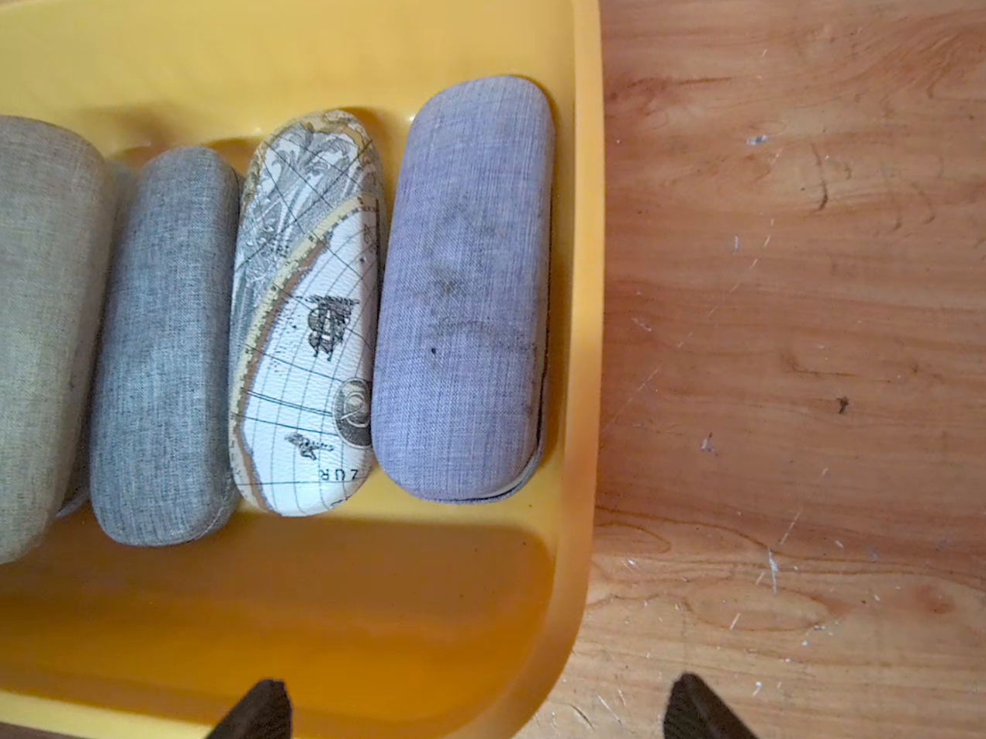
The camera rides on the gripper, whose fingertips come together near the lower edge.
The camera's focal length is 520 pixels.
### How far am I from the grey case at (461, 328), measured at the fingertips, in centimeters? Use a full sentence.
Right now, the grey case at (461, 328) is 11.4 centimeters from the gripper tips.

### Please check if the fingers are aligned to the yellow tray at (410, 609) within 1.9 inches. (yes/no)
no

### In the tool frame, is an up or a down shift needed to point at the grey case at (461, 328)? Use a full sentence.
In the gripper's frame, the vertical direction toward the grey case at (461, 328) is up.

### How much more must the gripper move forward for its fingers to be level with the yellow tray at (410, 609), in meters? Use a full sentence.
Projected onto the approach axis, the distance from the fingertips to the yellow tray at (410, 609) comes to 0.085 meters.

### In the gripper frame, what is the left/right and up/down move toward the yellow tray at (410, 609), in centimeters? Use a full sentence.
Aligning the claw with the yellow tray at (410, 609) in the gripper's own frame takes 2.9 centimeters left and 6.5 centimeters down.

